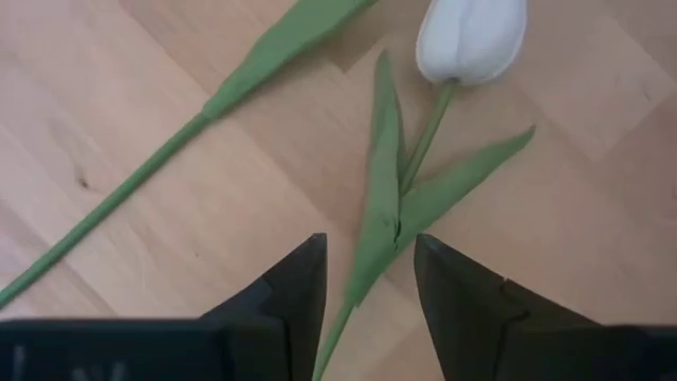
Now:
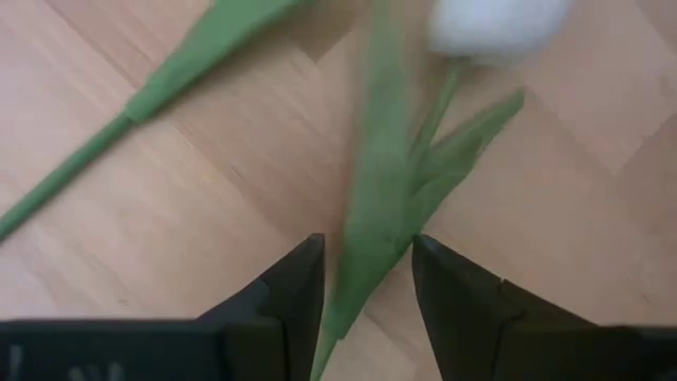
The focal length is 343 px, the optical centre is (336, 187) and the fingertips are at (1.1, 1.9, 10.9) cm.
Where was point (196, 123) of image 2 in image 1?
[255, 122]
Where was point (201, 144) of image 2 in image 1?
[259, 139]
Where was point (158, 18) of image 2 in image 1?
[227, 42]
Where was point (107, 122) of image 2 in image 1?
[189, 120]
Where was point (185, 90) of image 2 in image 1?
[247, 97]
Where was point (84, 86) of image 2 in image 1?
[173, 93]
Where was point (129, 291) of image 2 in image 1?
[204, 250]
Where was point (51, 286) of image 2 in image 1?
[146, 240]
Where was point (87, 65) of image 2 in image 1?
[175, 77]
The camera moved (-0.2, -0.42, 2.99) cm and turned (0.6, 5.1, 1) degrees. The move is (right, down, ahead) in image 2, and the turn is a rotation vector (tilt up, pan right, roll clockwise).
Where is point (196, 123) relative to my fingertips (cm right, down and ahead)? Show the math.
Same point in image 1: (255, 122)
Lens distortion: small
Corrected for the turn = (255, 122) rotated by (-0.6, -5.1, -1) degrees = (221, 126)
Shift in x = 221 - 196 = 25 px
Pixels from centre = 221 - 336 = -115 px
Depth = (focal length · move right - pixels from centre · move ahead) / shift = (343 · (-0.2) - (-115) · 2.99) / 25 = (-68.6 - (-343.85)) / 25 = 275.25 / 25 = 11.0 cm
Right of the camera = (x - centre x) · depth / focal length = (196 - 336) · 11.0 / 343 = -4.5 cm
Down from the camera = (y - centre y) · depth / focal length = (123 - 187) · 11.0 / 343 = -2.1 cm
Offset = (right, down, depth) - fingertips = (-4.5, -2.1, 11.0) - (1.1, 1.9, 10.9) = (-5.6, -4.0, 0.1) cm
Between the fingers? no
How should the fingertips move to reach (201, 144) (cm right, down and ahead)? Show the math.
Same point in image 1: (259, 139)
Lens distortion: small
Corrected for the turn = (259, 139) rotated by (-0.6, -5.1, -1) degrees = (225, 143)
Shift in x = 225 - 201 = 24 px
Pixels from centre = 225 - 336 = -111 px
Depth = (focal length · move right - pixels from centre · move ahead) / shift = (343 · (-0.2) - (-111) · 2.99) / 24 = (-68.6 - (-331.89)) / 24 = 263.29 / 24 = 11.0 cm
Right of the camera = (x - centre x) · depth / focal length = (201 - 336) · 11.0 / 343 = -4.3 cm
Down from the camera = (y - centre y) · depth / focal length = (144 - 187) · 11.0 / 343 = -1.4 cm
Offset = (right, down, depth) - fingertips = (-4.3, -1.4, 11.0) - (1.1, 1.9, 10.9) = (-5.4, -3.3, 0.1) cm
Between the fingers? no
